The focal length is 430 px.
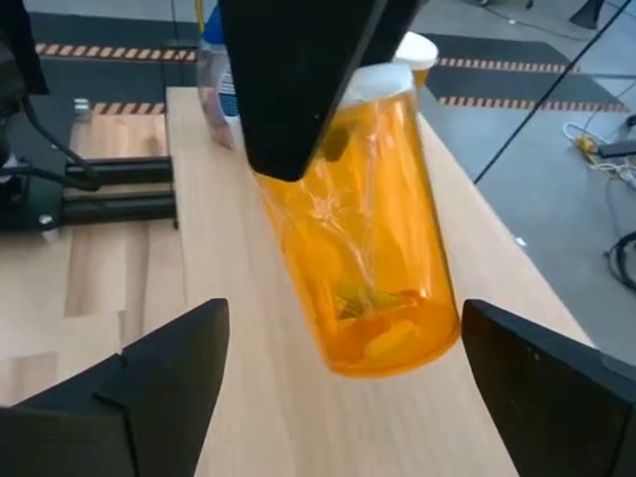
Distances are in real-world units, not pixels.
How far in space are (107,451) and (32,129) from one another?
48.4cm

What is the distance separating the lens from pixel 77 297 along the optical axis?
35.0 cm

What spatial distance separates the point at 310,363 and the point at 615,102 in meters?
3.512

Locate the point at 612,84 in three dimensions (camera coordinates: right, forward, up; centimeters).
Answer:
(203.1, 298.6, 106.4)

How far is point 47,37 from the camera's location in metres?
2.105

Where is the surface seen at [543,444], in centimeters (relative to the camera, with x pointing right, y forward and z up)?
(4.0, 7.7, -3.7)

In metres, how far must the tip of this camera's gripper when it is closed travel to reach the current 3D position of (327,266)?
0.013

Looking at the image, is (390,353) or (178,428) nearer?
(178,428)

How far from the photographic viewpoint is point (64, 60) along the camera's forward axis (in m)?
2.005

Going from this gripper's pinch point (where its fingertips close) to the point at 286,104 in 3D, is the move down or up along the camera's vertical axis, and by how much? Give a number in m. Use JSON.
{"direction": "up", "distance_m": 0.044}

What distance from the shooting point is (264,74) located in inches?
3.12

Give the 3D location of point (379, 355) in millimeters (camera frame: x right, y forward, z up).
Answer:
(16, 110, -30)

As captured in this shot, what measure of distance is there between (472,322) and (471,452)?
0.326 ft

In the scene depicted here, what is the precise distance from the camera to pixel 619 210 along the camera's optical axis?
209.4 cm

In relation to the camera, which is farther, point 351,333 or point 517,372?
point 351,333

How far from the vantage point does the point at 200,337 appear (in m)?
0.084

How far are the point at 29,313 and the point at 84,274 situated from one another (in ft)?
0.164

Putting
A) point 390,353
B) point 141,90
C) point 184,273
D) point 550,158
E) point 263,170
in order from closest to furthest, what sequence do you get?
point 263,170, point 390,353, point 184,273, point 141,90, point 550,158

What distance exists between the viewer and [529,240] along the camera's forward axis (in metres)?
1.837

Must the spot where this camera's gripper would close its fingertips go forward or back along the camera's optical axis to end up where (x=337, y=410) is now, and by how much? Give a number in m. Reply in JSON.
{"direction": "forward", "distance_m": 0.066}

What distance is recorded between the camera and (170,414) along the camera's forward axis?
7.1 cm

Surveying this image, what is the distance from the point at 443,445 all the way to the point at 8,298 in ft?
1.128

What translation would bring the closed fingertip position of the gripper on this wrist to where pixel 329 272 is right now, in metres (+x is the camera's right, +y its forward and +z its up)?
(-0.006, 0.003, 0.010)

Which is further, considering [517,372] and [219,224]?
[219,224]

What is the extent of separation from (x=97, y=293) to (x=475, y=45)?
3.321 meters

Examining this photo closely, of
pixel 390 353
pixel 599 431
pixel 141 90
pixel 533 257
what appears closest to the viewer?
pixel 599 431

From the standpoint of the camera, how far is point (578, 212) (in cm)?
202.5
